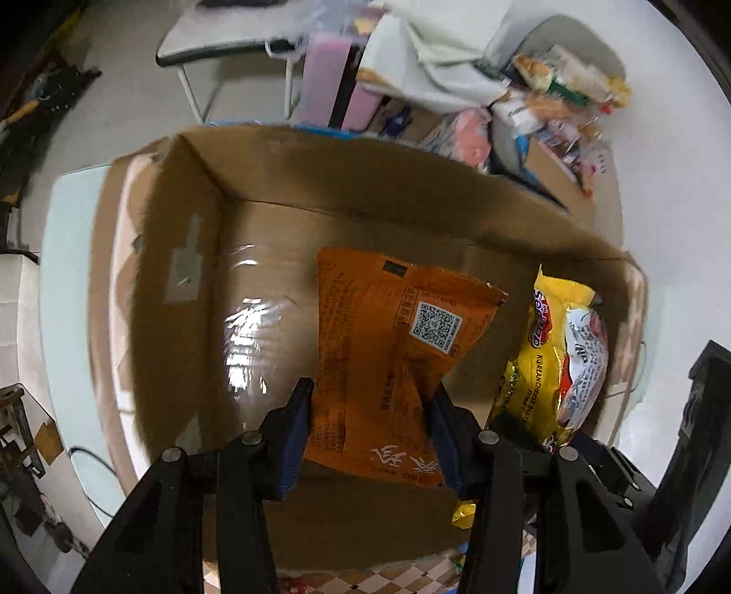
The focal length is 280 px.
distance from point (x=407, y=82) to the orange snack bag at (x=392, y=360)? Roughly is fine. 655 mm.
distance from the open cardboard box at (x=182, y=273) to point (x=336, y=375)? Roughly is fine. 113 mm.
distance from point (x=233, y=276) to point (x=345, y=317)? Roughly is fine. 125 mm.
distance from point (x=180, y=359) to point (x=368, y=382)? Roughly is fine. 125 mm.
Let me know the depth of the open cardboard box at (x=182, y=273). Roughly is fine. 138 mm.
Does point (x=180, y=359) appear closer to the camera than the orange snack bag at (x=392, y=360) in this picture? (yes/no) No.
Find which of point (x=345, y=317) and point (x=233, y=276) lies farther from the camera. Point (x=233, y=276).
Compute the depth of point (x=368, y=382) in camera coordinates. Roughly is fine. 98 mm.
